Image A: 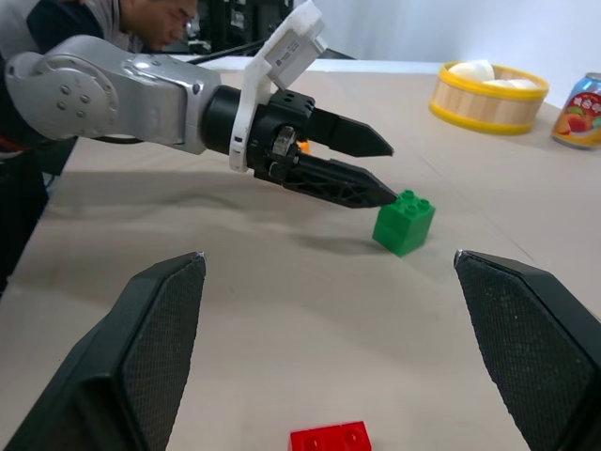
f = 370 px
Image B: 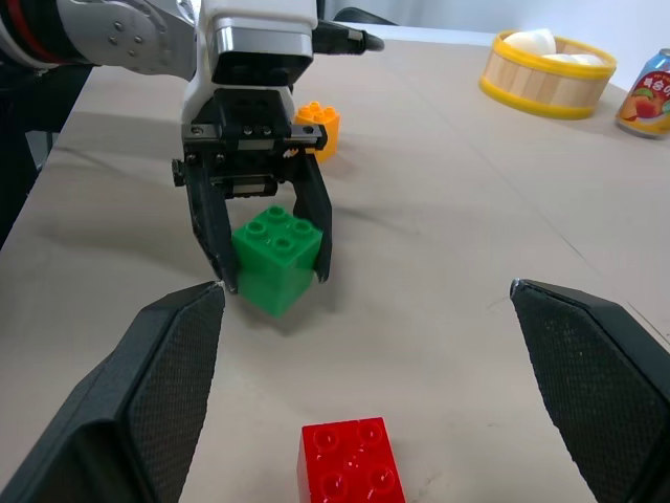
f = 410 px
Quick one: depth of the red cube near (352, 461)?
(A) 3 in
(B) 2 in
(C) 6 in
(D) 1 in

C

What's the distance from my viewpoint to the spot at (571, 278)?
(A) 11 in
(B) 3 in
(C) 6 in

A

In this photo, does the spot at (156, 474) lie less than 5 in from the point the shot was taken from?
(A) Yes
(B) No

A

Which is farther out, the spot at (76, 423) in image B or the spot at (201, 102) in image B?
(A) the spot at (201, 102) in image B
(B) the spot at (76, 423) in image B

A

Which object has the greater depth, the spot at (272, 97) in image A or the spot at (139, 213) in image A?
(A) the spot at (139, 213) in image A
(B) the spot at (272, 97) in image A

A

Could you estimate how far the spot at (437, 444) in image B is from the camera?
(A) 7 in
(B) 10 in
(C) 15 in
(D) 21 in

A

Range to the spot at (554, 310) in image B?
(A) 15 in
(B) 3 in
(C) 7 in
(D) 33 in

B

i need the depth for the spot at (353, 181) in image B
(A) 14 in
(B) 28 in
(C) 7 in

A

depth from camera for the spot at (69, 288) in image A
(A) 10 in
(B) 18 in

A

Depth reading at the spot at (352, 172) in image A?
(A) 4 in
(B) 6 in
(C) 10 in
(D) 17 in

C

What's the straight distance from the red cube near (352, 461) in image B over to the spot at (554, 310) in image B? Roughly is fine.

4 in

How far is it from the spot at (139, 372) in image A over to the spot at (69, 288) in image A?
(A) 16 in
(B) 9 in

B

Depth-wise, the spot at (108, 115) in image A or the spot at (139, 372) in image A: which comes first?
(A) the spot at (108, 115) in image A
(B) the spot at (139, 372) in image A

B

